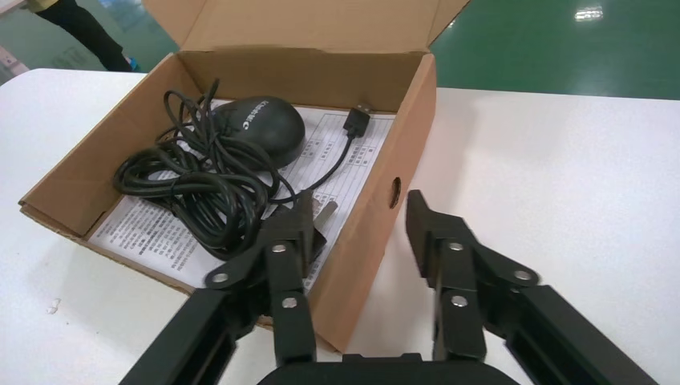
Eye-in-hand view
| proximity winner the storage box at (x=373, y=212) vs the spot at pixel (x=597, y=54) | The storage box at (x=373, y=212). |
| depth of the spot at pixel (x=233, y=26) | 0.279 m. |
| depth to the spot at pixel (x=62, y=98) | 0.407 m. |
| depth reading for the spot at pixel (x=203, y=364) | 0.083 m. |
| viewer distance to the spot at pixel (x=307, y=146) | 0.254 m. |
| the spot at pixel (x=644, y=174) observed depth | 0.180 m. |
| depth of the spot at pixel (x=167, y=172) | 0.276 m. |
